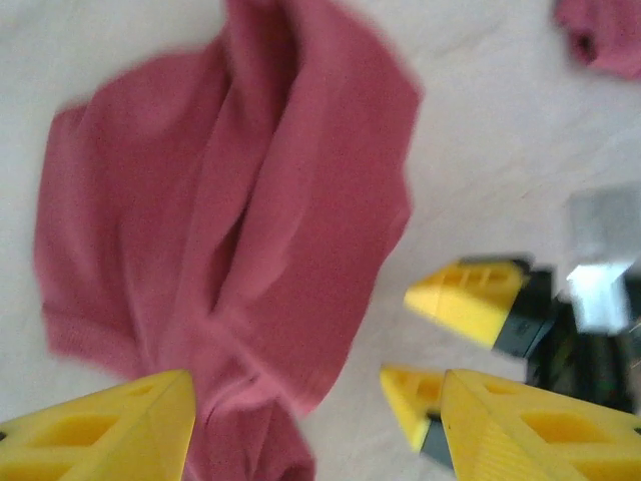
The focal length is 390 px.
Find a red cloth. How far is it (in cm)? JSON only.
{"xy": [223, 209], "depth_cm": 19.1}
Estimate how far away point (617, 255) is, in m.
0.126
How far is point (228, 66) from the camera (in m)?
0.220
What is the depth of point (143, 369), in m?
0.204
